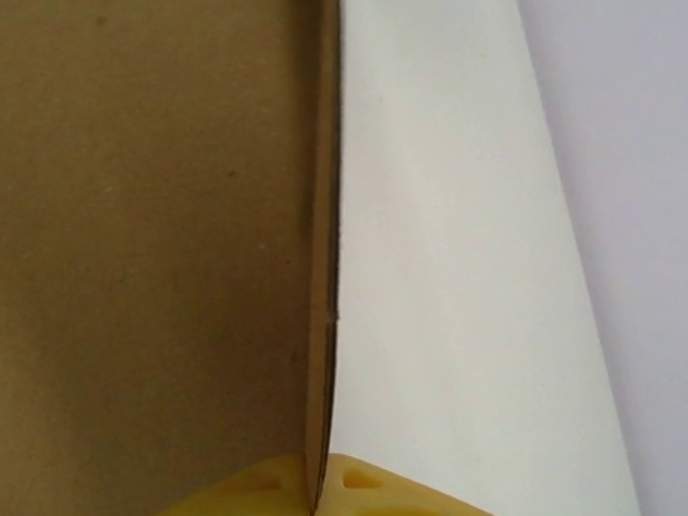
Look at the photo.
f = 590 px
Range to point (283, 462)? Tell me briefly.
Answer: The distance between the lens and point (283, 462) is 0.086m.
whether point (437, 33) is farther from the viewer than point (391, 250)
Answer: Yep.
Guess how far point (545, 3) is from the lens. Tell me briefly.
Answer: Point (545, 3) is at a depth of 0.433m.
